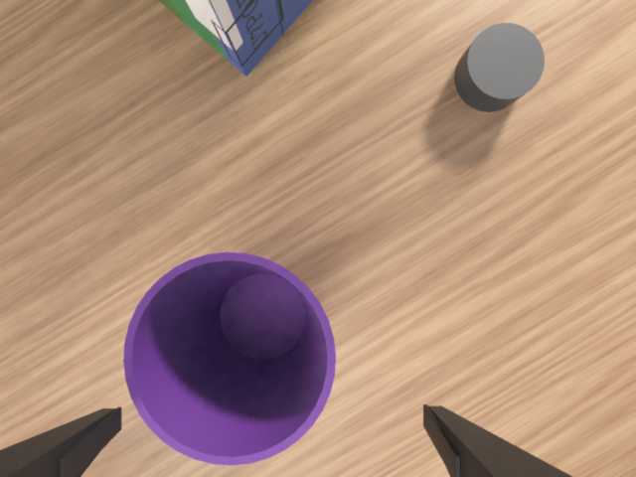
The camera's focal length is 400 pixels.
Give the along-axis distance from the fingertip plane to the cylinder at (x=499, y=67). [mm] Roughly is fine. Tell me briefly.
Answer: Approx. 69 mm.
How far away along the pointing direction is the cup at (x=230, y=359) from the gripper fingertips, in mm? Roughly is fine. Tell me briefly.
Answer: About 74 mm.
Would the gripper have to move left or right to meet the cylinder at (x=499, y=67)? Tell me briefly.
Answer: Right, judging by the image.
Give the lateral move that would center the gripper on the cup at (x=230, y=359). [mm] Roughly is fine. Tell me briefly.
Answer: Estimate: 30 mm to the left.
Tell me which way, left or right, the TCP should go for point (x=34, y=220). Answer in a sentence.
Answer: For point (x=34, y=220), it's left.
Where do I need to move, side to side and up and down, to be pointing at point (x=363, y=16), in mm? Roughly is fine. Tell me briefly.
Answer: Just 41 mm to the right and 180 mm up.
